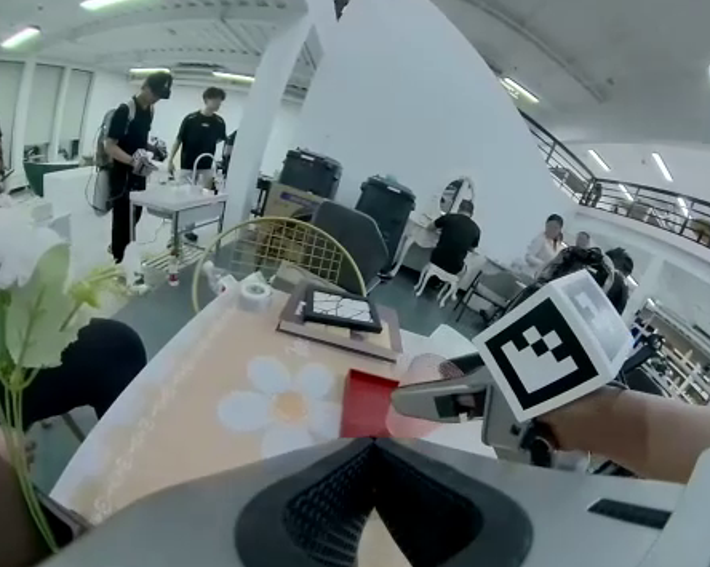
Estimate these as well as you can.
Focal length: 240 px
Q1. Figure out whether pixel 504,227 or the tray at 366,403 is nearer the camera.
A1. The tray at 366,403.

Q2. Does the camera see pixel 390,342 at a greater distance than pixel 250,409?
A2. Yes.

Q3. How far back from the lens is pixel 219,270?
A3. 0.667 m.

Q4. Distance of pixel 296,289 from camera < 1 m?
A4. Yes.

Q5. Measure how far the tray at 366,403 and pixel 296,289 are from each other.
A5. 0.276 m.

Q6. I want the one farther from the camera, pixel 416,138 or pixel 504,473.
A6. Pixel 416,138.

